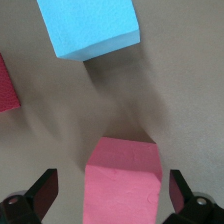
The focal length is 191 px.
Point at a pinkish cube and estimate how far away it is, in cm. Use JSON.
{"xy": [123, 184], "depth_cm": 14.2}
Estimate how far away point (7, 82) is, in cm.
19.0
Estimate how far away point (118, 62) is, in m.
0.185
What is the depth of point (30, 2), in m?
0.180
